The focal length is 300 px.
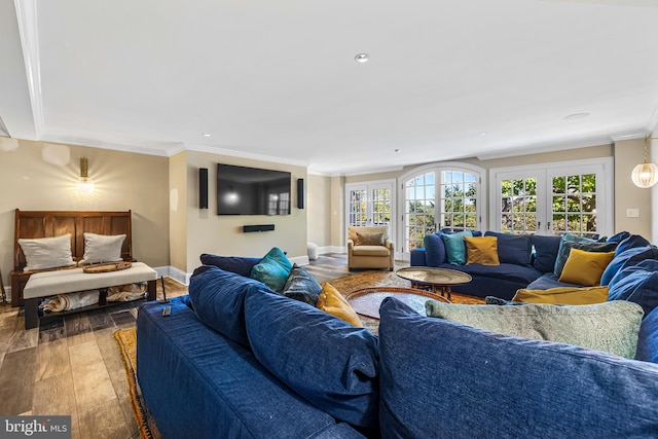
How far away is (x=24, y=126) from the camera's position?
349cm

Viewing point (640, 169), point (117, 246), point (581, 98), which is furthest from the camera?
point (117, 246)

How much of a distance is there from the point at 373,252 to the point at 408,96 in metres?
3.36

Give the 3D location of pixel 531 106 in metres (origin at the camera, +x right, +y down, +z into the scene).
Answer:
(2.09, -1.17, 3.09)

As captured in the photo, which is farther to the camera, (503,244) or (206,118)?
(503,244)

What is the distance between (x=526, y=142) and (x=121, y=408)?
5715 millimetres

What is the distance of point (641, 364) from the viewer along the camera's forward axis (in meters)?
0.56

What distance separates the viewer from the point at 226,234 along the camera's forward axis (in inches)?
205

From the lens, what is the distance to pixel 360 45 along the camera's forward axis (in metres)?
2.00

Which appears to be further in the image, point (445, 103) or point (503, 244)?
point (503, 244)

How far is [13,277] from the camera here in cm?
346

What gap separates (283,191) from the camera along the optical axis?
596cm

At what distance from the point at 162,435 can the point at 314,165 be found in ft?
19.3

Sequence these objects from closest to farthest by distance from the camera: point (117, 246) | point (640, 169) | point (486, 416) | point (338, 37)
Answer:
point (486, 416) → point (338, 37) → point (640, 169) → point (117, 246)

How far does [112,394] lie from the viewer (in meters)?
1.93

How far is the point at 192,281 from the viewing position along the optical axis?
1681 mm

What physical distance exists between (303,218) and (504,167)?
4009 millimetres

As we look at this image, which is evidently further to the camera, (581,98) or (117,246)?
(117,246)

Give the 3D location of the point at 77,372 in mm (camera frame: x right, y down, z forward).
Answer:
(-1833, 1117, 2172)

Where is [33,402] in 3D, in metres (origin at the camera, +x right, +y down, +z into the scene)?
(-1.82, 1.13, 1.83)

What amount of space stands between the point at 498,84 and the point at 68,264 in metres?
5.30

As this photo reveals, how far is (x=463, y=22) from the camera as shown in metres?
1.75

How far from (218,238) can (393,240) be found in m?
4.02
